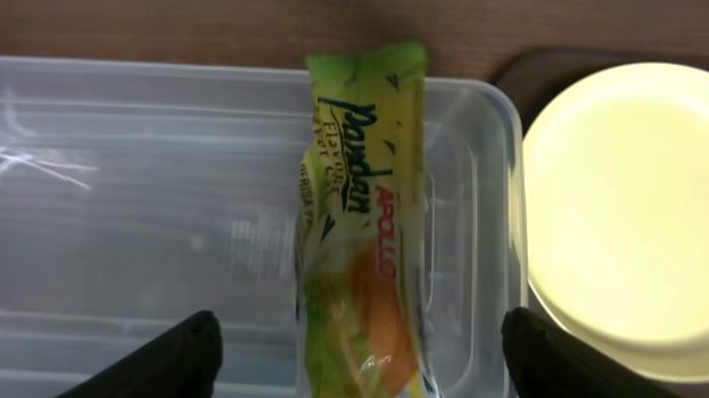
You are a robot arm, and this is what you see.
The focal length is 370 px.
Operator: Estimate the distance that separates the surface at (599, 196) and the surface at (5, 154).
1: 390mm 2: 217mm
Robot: 1
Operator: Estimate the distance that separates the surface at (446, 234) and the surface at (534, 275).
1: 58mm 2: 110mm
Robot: 1
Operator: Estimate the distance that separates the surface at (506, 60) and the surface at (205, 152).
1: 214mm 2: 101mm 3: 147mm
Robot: 1
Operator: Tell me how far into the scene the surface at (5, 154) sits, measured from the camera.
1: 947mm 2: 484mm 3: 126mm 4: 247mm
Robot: 4
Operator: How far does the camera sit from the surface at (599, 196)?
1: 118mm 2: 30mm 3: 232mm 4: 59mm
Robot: 3
